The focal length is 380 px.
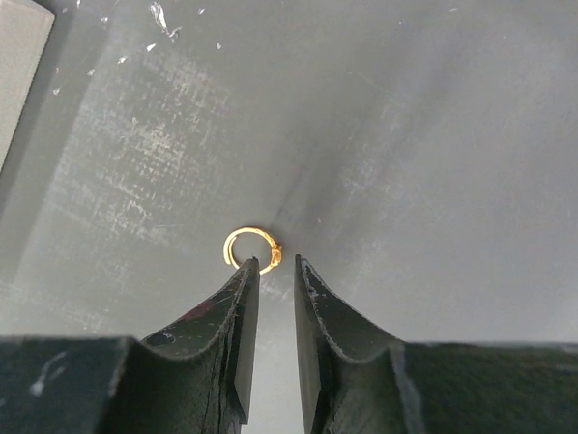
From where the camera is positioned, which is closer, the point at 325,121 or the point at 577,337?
the point at 325,121

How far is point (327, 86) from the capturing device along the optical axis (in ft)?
0.476

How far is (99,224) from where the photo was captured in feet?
0.523

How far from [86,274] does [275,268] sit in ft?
0.276

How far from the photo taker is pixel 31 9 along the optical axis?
0.122 meters

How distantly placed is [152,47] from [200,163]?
0.046 metres

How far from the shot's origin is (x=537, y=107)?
149 mm

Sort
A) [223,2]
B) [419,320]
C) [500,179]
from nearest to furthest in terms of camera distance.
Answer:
[223,2]
[500,179]
[419,320]

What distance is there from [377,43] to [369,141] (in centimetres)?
3.6

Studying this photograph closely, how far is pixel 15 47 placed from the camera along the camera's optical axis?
4.82 inches

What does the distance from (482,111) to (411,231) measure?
5.6 cm

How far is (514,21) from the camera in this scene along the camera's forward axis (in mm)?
140

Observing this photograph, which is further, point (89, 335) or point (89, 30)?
point (89, 335)

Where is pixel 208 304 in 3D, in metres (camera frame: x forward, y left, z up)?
(0.097, 0.021, -0.023)

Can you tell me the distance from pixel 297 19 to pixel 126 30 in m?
0.063

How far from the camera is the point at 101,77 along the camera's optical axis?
0.142m

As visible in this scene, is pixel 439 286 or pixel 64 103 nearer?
pixel 64 103

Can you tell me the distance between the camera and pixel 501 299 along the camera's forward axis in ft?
0.578

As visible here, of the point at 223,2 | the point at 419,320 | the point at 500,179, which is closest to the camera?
the point at 223,2

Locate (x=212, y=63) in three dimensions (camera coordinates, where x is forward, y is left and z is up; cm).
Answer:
(14.1, 2.9, 5.8)

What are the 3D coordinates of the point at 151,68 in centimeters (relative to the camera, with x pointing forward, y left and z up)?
(14.1, 5.2, 5.6)

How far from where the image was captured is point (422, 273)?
0.171 m

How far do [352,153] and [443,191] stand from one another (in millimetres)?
43
